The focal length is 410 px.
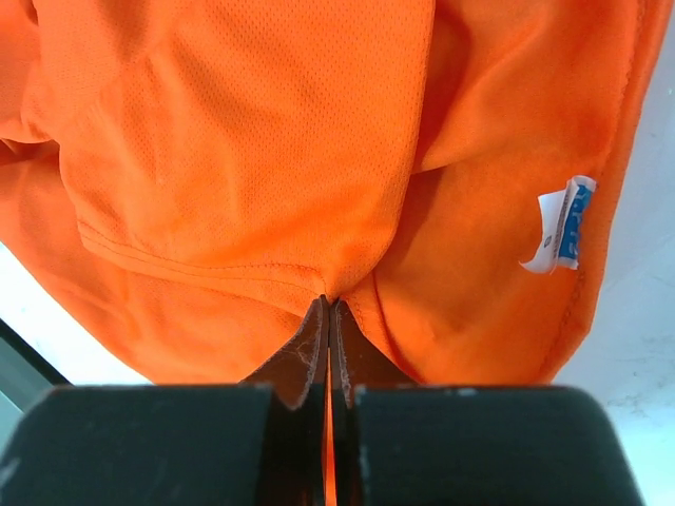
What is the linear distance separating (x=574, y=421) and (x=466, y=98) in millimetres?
99

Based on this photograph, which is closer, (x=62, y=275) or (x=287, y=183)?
(x=287, y=183)

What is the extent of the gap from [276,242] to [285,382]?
0.256 feet

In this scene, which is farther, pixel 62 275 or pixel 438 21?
pixel 62 275

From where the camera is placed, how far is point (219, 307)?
0.605 ft

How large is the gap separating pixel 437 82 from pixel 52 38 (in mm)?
139

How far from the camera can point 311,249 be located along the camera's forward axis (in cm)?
14.7

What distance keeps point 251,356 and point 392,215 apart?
0.101m

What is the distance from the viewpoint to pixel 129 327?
21.2 centimetres

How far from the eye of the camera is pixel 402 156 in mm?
117

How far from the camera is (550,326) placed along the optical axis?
0.136 m

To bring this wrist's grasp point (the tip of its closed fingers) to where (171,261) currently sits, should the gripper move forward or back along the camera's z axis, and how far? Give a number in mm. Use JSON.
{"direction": "forward", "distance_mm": 26}

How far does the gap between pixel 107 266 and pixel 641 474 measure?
24.3 centimetres

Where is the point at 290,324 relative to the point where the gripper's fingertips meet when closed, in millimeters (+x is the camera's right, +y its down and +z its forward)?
(-17, 9, 24)

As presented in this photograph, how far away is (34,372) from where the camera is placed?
395 mm

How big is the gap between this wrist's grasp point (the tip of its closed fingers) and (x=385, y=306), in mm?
22

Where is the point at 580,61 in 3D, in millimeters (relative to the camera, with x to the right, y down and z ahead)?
(62, -49, 103)

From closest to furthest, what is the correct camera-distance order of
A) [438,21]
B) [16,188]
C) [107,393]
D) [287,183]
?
[107,393] < [438,21] < [287,183] < [16,188]

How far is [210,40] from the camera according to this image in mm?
123

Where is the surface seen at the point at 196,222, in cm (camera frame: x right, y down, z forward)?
(-5.2, -1.2, 15.5)

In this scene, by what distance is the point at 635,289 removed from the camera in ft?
0.393

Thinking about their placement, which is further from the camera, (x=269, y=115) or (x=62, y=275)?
(x=62, y=275)

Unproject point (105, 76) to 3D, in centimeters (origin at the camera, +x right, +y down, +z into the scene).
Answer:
(-8.2, -6.4, 14.6)

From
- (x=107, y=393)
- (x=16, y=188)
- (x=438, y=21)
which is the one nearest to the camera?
(x=107, y=393)

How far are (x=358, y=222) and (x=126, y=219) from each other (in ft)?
0.344

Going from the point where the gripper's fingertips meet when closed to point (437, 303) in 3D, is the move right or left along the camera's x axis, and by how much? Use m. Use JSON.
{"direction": "right", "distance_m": 0.039}

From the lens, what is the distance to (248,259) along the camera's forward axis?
0.160m
